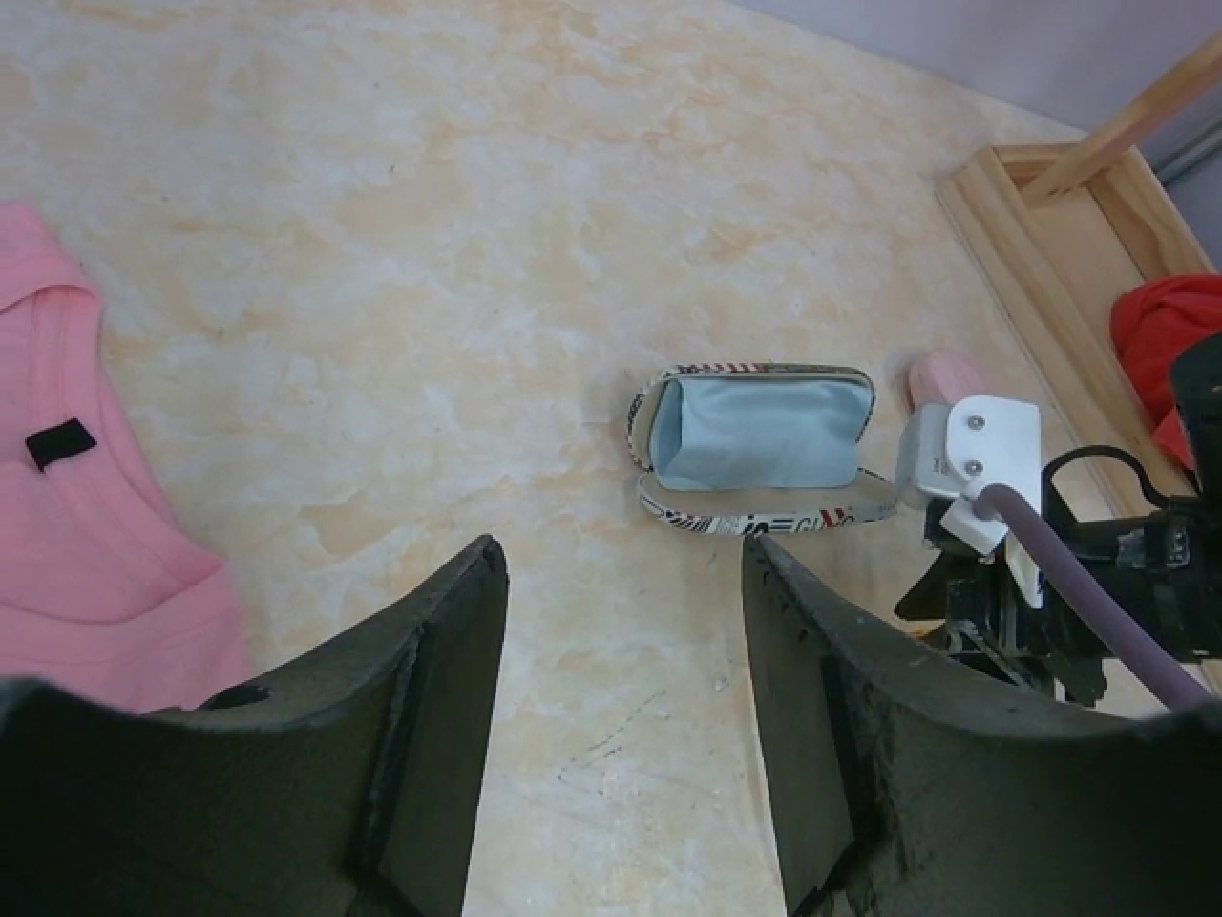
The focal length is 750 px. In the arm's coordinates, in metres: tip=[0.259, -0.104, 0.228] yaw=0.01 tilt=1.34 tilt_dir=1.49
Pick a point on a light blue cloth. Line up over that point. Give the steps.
Light blue cloth: at (728, 434)
Where the gripper would land: (446, 700)
Gap right in the picture: about 0.129 m
Gap up in the picture: about 0.140 m
Picture right, in the arm's axes = (cos(yaw), sin(yaw)) = (cos(0.01), sin(0.01)) = (1.000, 0.010)
Picture up, in the arm's axes = (-sin(yaw), cos(yaw)) = (-0.010, 1.000)
Move = gap right * picture right + gap up * picture up = 0.129 * (1.000, 0.010) + 0.140 * (-0.010, 1.000) = (0.128, 0.141) m
Goal = tip + move = (0.259, -0.104) + (0.128, 0.141) = (0.387, 0.037) m
Length of the move = sqrt(0.128^2 + 0.141^2) = 0.190 m
Lined up before the move (within 0.02 m)? 0.190 >= 0.02, so no
